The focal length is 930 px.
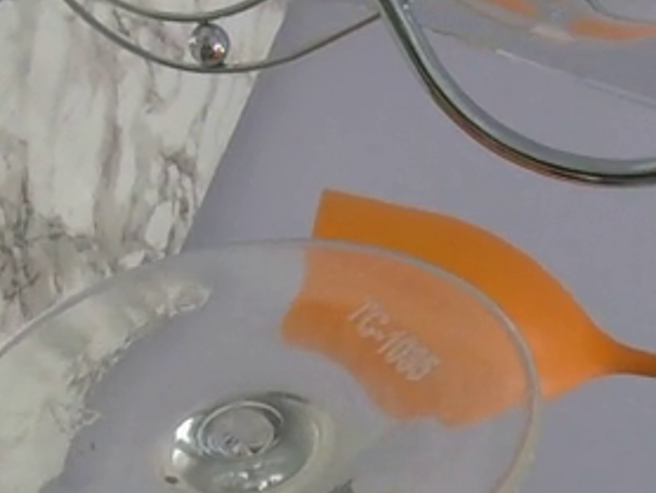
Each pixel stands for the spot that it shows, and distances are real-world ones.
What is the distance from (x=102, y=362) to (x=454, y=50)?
2.629 feet

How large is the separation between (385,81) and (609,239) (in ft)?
0.824

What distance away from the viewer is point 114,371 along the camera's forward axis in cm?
13.3

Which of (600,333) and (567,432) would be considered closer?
(600,333)

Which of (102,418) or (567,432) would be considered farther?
(567,432)

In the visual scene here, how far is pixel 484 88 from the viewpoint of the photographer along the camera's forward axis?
884 millimetres

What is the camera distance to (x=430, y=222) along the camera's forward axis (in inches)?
12.32

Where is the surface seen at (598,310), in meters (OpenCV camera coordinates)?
(0.234, 0.056, 0.805)

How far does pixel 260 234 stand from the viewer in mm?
835

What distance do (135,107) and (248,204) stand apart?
253mm

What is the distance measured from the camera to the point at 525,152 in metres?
0.305

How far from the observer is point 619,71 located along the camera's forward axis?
849 mm

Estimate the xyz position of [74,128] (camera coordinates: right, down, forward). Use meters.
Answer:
(-0.141, -0.064, 0.524)

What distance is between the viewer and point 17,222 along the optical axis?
494 millimetres

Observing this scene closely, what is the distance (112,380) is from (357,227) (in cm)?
17.9

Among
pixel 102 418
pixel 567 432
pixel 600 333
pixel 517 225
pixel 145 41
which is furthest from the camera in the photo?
pixel 517 225

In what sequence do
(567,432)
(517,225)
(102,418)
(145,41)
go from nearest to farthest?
(102,418) < (145,41) < (567,432) < (517,225)

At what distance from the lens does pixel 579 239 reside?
829 mm

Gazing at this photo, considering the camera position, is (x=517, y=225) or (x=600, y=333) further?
(x=517, y=225)

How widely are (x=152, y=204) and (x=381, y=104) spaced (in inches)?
11.01

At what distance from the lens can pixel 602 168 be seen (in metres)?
0.302

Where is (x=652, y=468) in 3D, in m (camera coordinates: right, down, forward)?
(0.267, 0.182, 0.744)

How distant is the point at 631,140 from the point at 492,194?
0.451 feet
